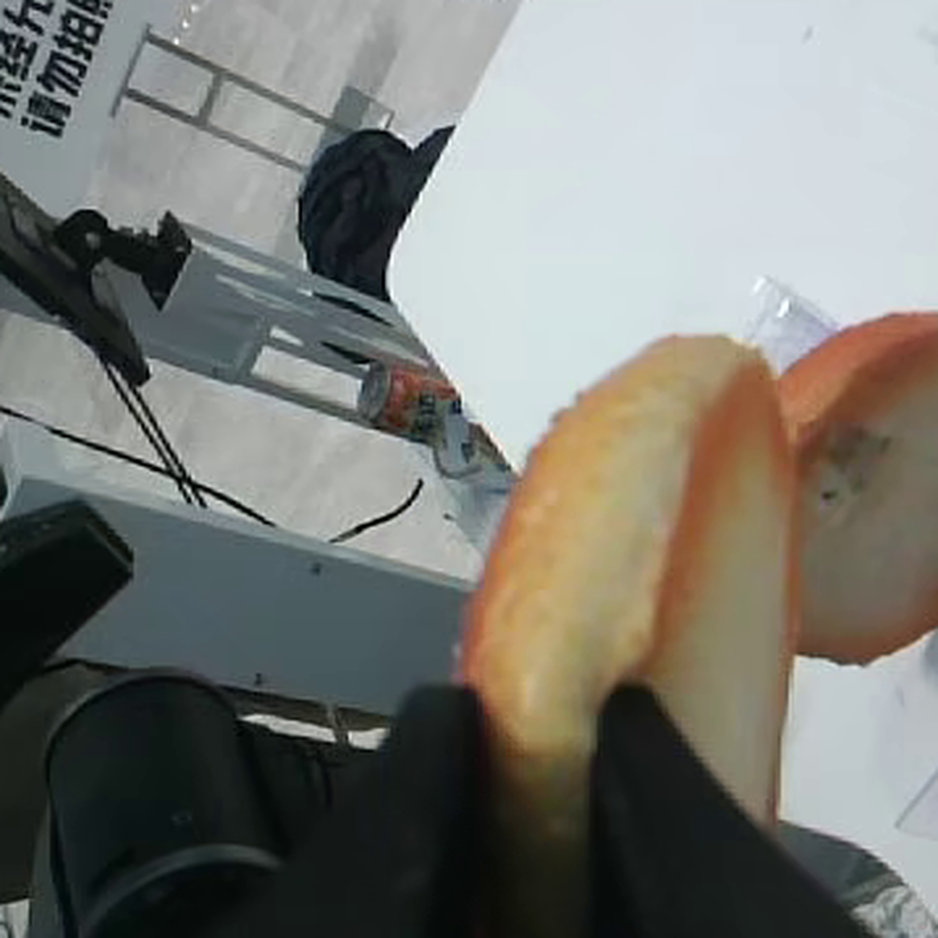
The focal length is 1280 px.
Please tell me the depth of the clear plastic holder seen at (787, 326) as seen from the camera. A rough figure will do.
44 cm
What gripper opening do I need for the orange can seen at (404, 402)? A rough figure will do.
8 cm
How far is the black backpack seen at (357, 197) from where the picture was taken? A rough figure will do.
135 cm
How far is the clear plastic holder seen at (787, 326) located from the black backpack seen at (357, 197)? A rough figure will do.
99 cm
